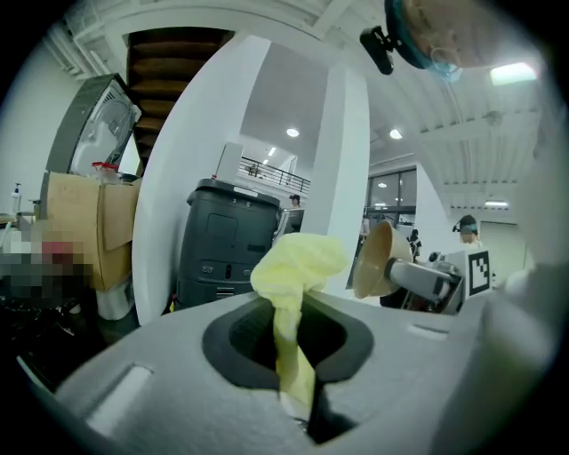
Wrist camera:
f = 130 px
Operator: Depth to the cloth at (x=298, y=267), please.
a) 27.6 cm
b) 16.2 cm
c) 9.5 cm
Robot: c)
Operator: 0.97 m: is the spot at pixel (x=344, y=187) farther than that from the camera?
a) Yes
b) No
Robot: b)
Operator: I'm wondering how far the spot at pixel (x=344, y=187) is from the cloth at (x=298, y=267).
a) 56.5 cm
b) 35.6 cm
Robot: a)
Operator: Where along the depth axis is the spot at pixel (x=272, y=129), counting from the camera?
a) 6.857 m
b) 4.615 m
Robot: b)
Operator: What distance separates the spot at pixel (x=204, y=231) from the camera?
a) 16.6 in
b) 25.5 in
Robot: b)
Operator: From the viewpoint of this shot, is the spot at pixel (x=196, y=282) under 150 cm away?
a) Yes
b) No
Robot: a)
